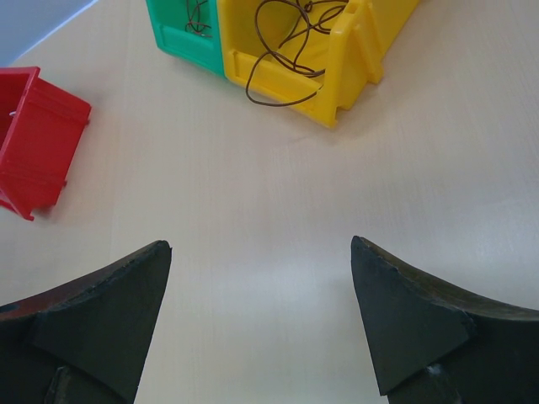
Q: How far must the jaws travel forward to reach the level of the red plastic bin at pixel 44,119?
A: Close to 26 cm.
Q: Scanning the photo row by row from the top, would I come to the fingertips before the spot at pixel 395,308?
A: Yes.
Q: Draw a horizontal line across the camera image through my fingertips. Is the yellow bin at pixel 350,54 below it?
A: No.
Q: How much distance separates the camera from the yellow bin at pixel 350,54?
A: Somewhere near 22 cm.
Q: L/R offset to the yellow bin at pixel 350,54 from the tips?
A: 6 cm to the right, more or less.
